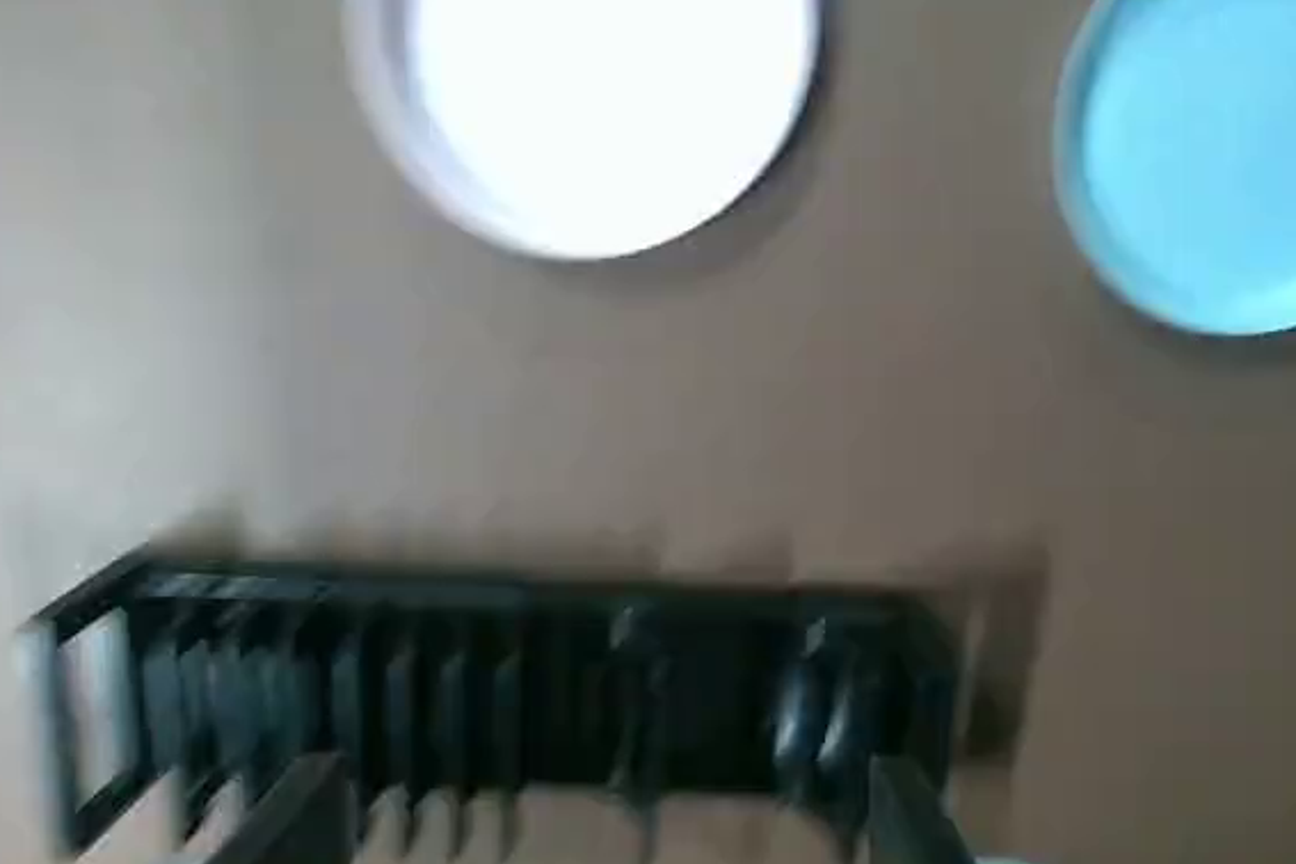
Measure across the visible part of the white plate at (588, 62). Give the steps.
Physical size ≈ 20.0 cm
Edge pixels: (353, 82), (814, 82)
Size in pixels = 814 − 353 = 461 px
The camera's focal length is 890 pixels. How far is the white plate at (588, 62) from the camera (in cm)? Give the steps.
Distance from the camera = focal length × physical size ÷ size in pixels = 890 × 20.0 ÷ 461 = 38.6 cm
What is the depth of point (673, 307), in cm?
40.9
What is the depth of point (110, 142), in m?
0.39
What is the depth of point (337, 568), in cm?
44.1
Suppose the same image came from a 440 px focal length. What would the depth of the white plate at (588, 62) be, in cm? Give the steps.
Distance from the camera = focal length × physical size ÷ size in pixels = 440 × 20.0 ÷ 461 = 19.1 cm
